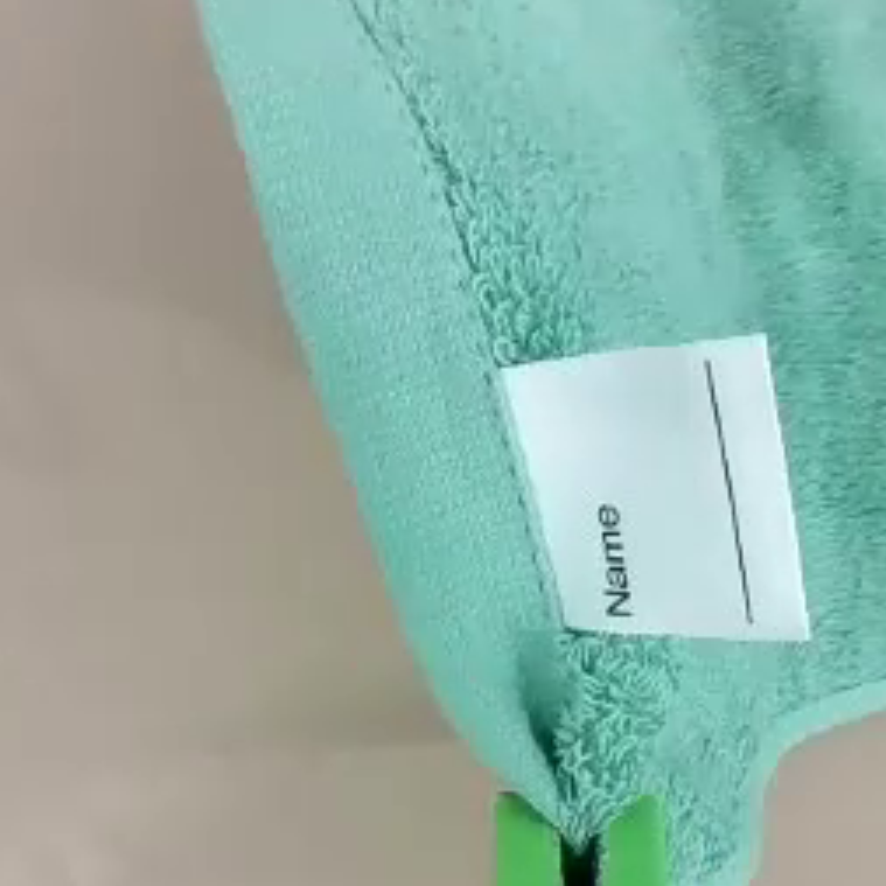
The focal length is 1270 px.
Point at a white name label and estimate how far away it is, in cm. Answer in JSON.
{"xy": [656, 492], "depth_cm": 14.2}
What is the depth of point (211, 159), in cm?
22.3
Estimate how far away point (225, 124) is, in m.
0.221
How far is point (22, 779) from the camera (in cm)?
25.8
